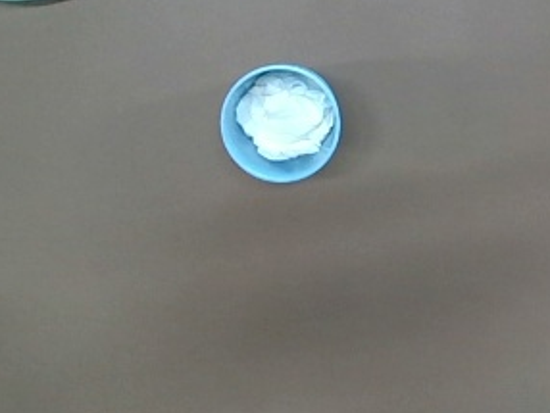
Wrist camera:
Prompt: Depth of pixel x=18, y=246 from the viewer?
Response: Roughly 25.6 in.

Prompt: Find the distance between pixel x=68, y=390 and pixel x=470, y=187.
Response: 15.0 in or so.

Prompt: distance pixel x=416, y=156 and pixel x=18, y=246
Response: Estimated: 13.1 in.

